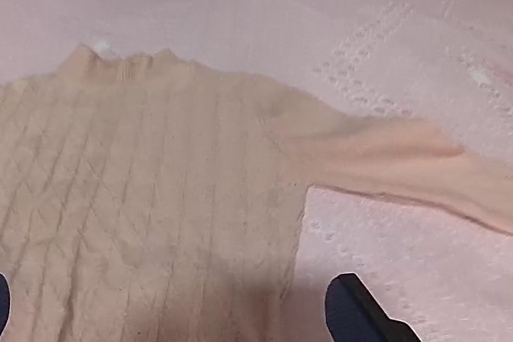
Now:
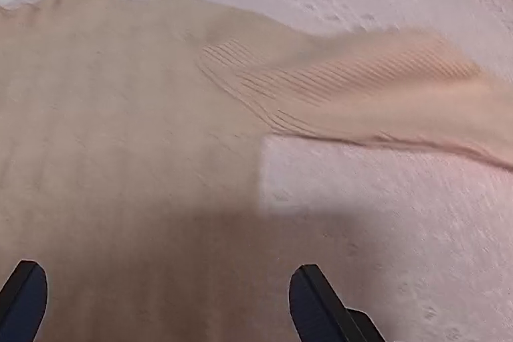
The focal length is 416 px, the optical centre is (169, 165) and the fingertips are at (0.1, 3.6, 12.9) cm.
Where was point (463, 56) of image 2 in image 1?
[451, 139]
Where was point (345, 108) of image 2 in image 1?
[363, 170]
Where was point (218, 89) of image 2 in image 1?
[277, 149]
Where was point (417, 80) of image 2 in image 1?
[415, 154]
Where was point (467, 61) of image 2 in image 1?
[454, 143]
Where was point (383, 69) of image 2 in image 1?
[392, 145]
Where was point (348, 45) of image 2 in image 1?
[370, 126]
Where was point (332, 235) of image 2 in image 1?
[348, 253]
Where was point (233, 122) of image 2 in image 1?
[287, 174]
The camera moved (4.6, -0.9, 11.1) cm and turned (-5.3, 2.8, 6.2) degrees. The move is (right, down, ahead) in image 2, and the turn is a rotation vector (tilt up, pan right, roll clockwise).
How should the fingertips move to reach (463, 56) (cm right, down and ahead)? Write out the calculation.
In image 1: (451, 139)
Lens distortion: too large to triangulate
Depth by eye ≈ 22.8 cm
Right of the camera ≈ 20.4 cm
Down from the camera ≈ -7.6 cm
Offset = (right, down, depth) − fingertips = (20.4, -7.6, 22.8) − (0.1, 3.6, 12.9) = (20.3, -11.2, 9.9) cm
Between the fingers? no
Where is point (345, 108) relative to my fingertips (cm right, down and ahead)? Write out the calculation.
In image 1: (363, 170)
Lens distortion: too large to triangulate
Depth by eye ≈ 24.5 cm
Right of the camera ≈ 11.1 cm
Down from the camera ≈ -3.6 cm
Offset = (right, down, depth) − fingertips = (11.1, -3.6, 24.5) − (0.1, 3.6, 12.9) = (11.0, -7.2, 11.6) cm
Between the fingers? no
